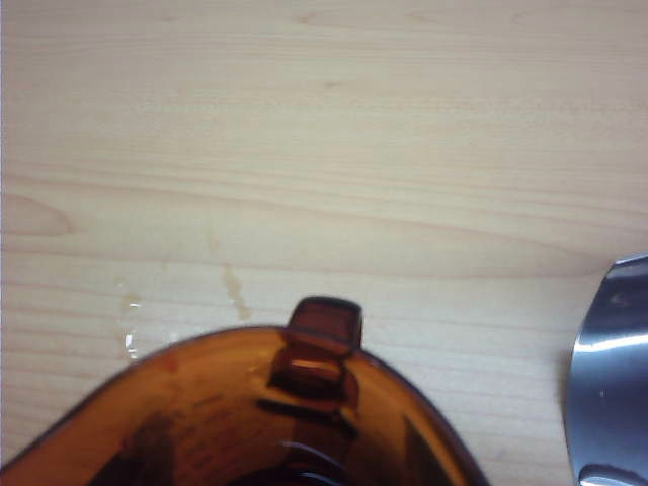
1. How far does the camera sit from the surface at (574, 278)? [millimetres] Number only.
147
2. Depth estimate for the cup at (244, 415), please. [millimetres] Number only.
76
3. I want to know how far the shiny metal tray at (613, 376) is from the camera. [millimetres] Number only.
112
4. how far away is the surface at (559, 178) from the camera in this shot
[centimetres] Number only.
17.8
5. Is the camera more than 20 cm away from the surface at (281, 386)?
No
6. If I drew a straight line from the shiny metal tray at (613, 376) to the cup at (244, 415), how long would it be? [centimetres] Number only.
9.1
